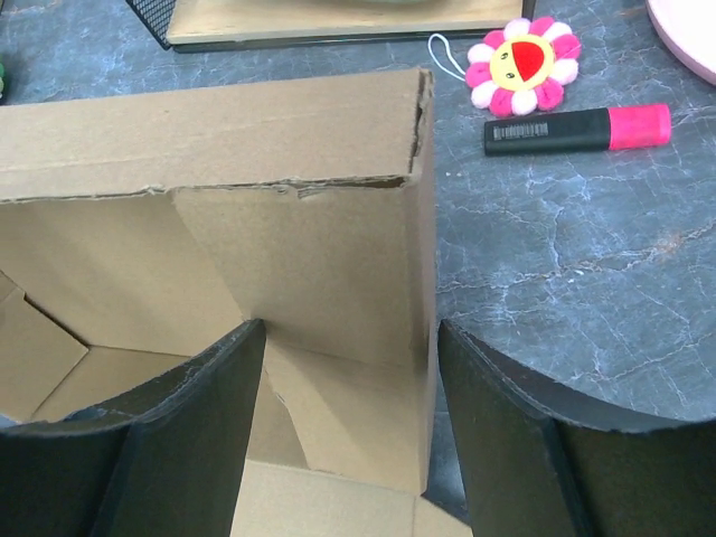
(1) How far left or right of the fingertips is the black-and-pink marker located at (630, 128)?
(a) left 16.5 cm
(b) right 16.5 cm
Solution: b
(2) how far is the black-and-pink marker located at (630, 128) in front of gripper along the direction its pointing
(a) 14.8 cm
(b) 6.8 cm
Solution: a
(3) how far ahead of the gripper tips is the flower toy located at (523, 64) along its axis
(a) 20.3 cm
(b) 87.3 cm
(c) 42.1 cm
(d) 9.8 cm
Solution: a
(4) How far should you strafe to line up with the flower toy located at (523, 64)?
(a) left 11.2 cm
(b) right 11.2 cm
Solution: b
